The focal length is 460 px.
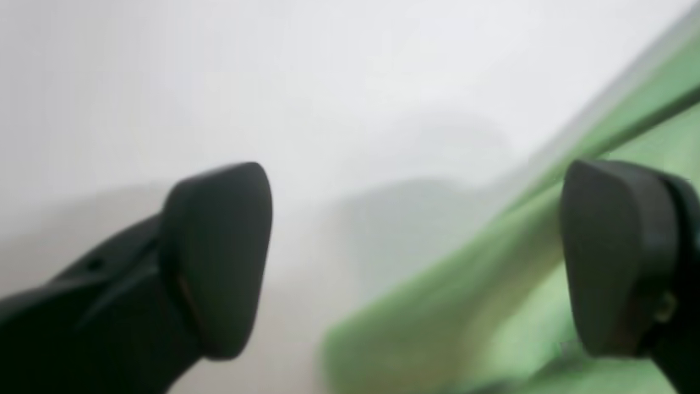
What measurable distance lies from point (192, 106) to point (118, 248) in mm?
103

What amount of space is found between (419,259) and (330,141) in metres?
0.050

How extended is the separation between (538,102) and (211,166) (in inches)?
4.48

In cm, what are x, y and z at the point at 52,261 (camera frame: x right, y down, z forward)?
(-11.4, 2.6, 19.9)

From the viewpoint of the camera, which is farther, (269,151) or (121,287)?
(269,151)

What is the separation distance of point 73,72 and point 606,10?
0.598 ft

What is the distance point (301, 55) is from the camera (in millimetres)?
158

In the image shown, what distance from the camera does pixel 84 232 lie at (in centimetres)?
19.3

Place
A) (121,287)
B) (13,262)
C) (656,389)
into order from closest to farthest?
(121,287) → (656,389) → (13,262)

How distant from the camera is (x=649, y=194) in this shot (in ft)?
0.214

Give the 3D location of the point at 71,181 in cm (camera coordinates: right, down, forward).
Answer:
(-10.2, -0.5, 19.1)

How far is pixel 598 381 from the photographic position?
0.142 metres

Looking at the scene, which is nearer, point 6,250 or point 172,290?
point 172,290

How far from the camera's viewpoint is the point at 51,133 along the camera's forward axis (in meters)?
0.191

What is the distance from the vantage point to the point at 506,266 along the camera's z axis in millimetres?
143

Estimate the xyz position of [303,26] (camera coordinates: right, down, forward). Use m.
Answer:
(-0.014, -0.055, 0.157)

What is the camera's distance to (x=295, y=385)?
17.7 cm

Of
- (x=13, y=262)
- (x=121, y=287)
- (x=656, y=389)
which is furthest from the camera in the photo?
(x=13, y=262)

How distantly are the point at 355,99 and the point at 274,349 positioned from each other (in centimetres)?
9.7

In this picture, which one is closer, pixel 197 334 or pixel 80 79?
pixel 197 334

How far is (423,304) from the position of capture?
0.509ft

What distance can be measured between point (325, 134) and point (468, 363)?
93 millimetres

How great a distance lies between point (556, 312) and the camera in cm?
14.2
